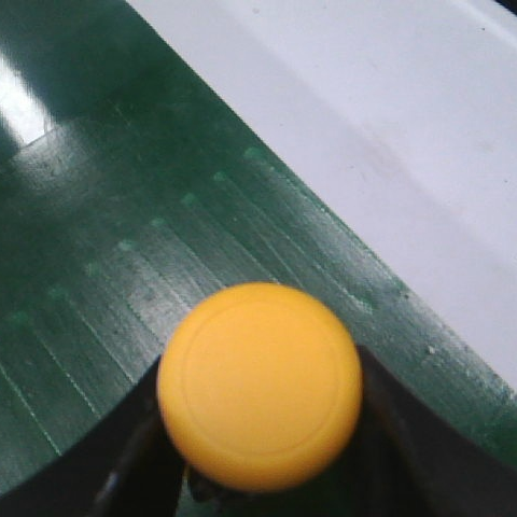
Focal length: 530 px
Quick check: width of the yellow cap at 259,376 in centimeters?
3.6 centimeters
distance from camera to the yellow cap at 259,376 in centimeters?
9.3 centimeters
